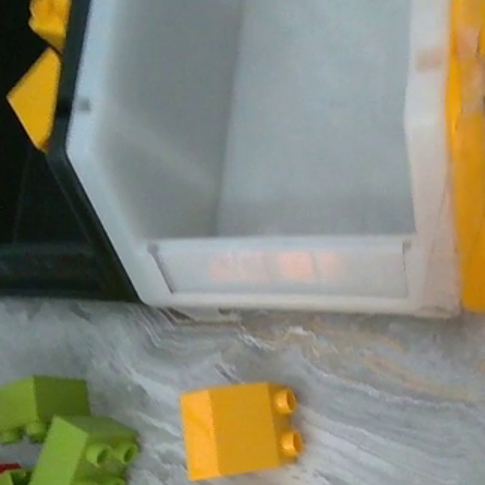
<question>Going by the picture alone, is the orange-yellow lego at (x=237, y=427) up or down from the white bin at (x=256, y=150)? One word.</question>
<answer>down</answer>
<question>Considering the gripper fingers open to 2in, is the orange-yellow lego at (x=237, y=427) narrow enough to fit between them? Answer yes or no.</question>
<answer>yes</answer>
